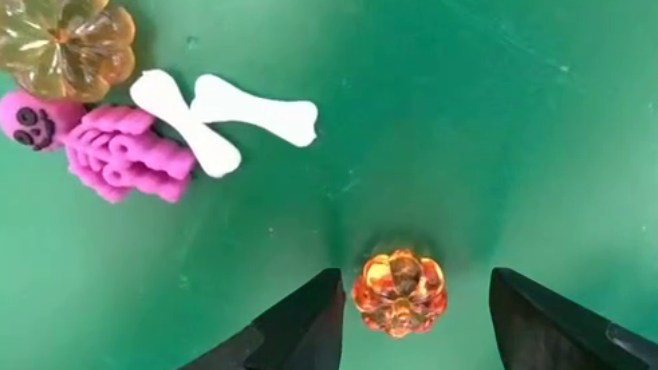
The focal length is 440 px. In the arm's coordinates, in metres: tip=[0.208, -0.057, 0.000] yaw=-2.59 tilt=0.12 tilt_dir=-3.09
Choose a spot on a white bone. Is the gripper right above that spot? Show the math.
White bone: at (225, 103)
Going straight down, the gripper lands at: (416, 289)
Error right in the image: about -0.041 m
Error up in the image: about 0.046 m
Image right, in the arm's axes = (cos(yaw), sin(yaw)) = (cos(-2.59), sin(-2.59)) = (-0.852, -0.524)
Image up, in the arm's axes = (-sin(yaw), cos(yaw)) = (0.524, -0.852)
Move = error right * image right + error up * image up = -0.041 * (-0.852, -0.524) + 0.046 * (0.524, -0.852) = (0.059, -0.018) m
Goal = tip + move = (0.208, -0.057) + (0.059, -0.018) = (0.267, -0.075) m
Distance to move = sqrt(0.059^2 + (-0.018)^2) = 0.062 m
Lined up (within 0.02 m)? 0.062 >= 0.02, so no
